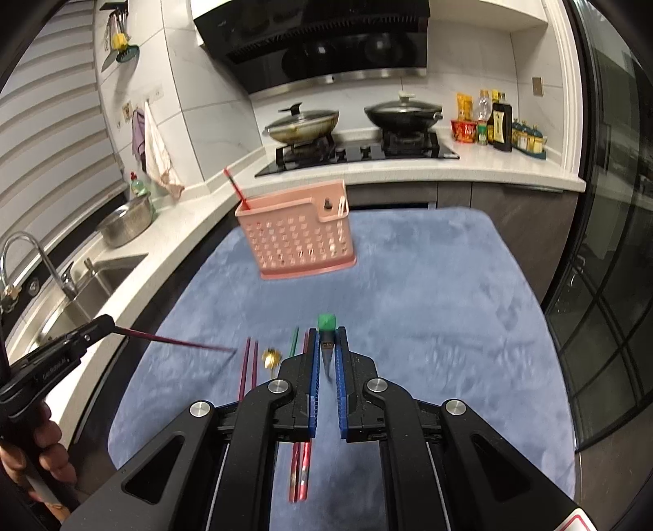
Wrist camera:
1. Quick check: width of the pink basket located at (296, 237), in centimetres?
17.7 cm
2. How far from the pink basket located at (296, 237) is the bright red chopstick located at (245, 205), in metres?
0.116 m
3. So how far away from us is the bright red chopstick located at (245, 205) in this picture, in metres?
0.433 m
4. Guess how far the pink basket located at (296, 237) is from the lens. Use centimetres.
41.9 cm
